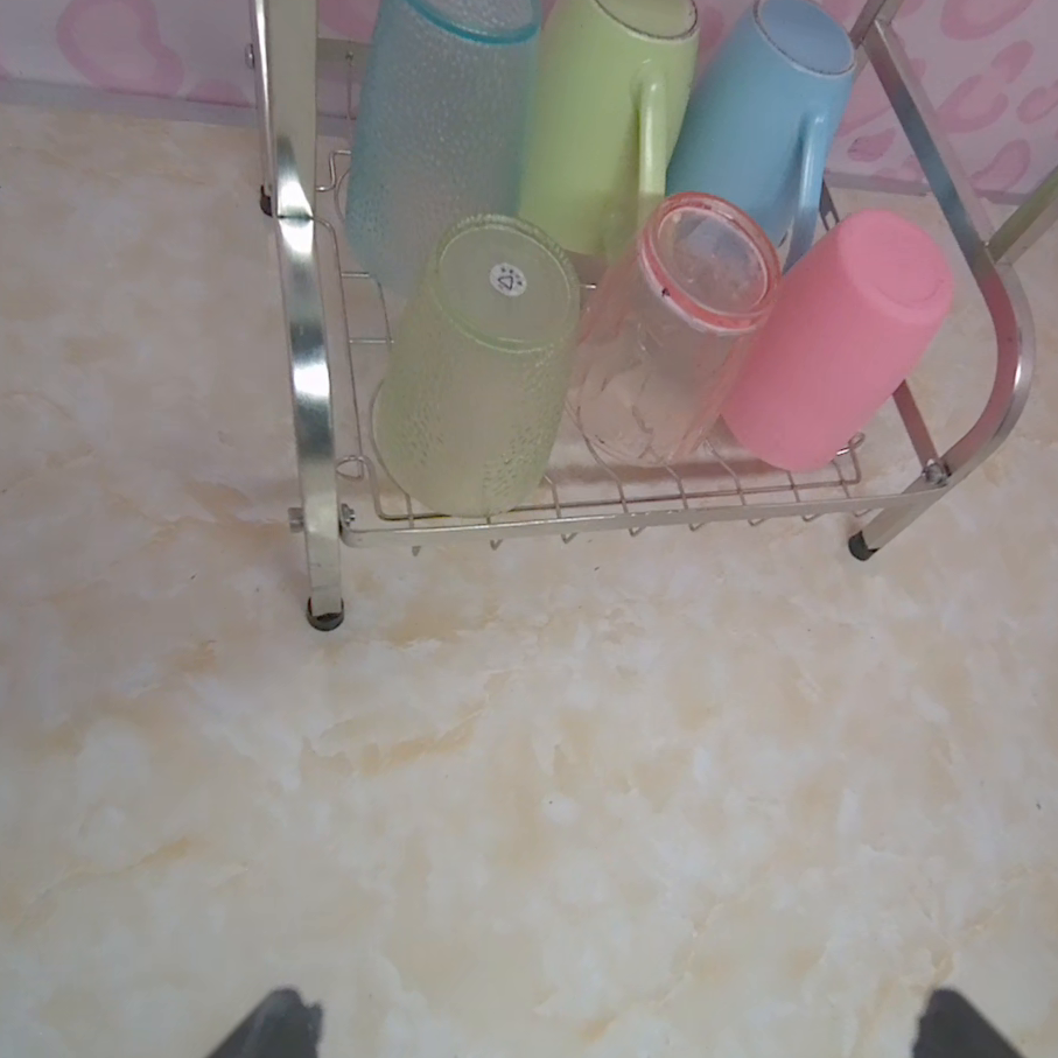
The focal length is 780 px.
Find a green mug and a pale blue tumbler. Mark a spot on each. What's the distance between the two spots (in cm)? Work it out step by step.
Green mug: at (617, 56), depth ~ 33.9 cm
Pale blue tumbler: at (439, 148), depth ~ 31.3 cm
Gap across the image ~ 8.8 cm
Depth gap = 33.9 - 31.3 = 2.6 cm
Total distance = sqrt(gap across the image**2 + depth gap**2) = sqrt(8.8**2 + 2.6**2) = 9.2 cm
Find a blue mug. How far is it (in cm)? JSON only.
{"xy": [772, 90], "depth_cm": 37.1}
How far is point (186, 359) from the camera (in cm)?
38.1
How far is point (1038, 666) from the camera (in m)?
0.49
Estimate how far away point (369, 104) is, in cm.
31.4
